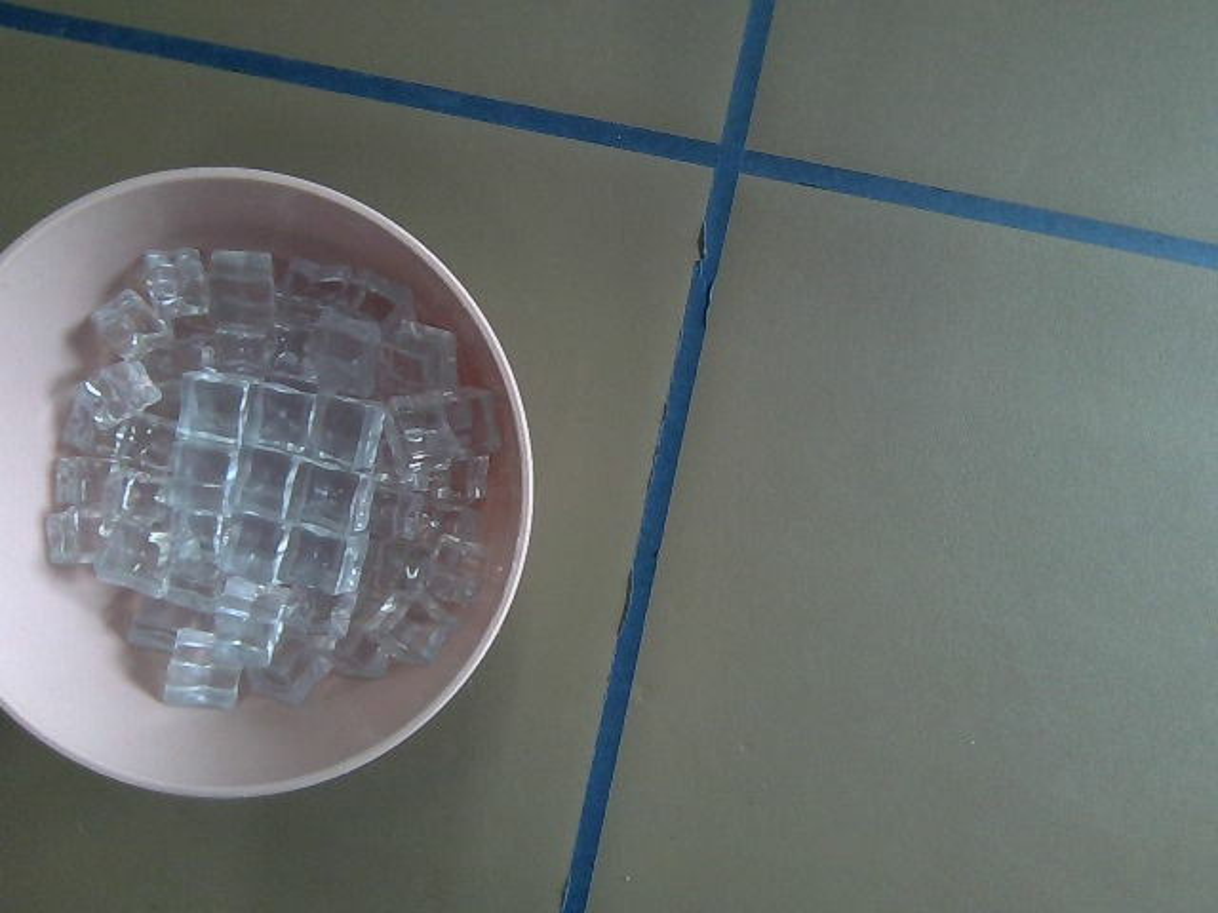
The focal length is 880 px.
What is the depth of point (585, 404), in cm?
37.3
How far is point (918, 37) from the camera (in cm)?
36.9
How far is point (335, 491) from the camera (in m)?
0.322
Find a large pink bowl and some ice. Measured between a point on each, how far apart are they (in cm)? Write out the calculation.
Large pink bowl: pixel (78, 685), depth ~ 31.1 cm
Ice: pixel (128, 324), depth ~ 32.5 cm
Difference across the image ~ 13.0 cm
Depth difference = 32.5 - 31.1 = 1.4 cm
Distance = sqrt(difference across the image**2 + depth difference**2) = sqrt(13.0**2 + 1.4**2) = 13.1 cm
